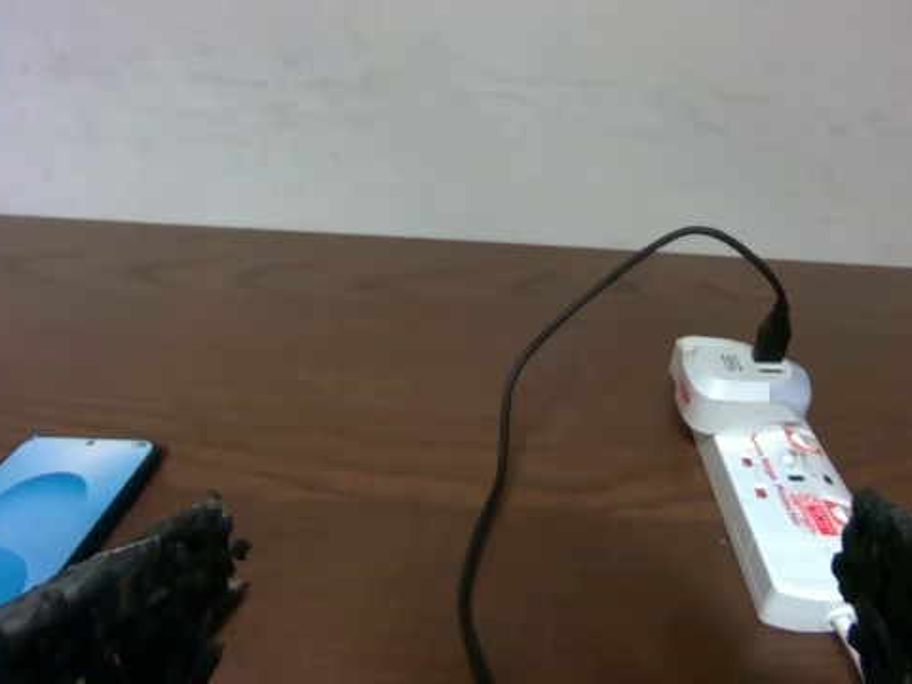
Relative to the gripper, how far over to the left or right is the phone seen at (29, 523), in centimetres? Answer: Left by 23.6cm
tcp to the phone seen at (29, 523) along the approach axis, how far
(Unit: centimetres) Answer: Roughly 15.5cm
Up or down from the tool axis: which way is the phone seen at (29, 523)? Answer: Down
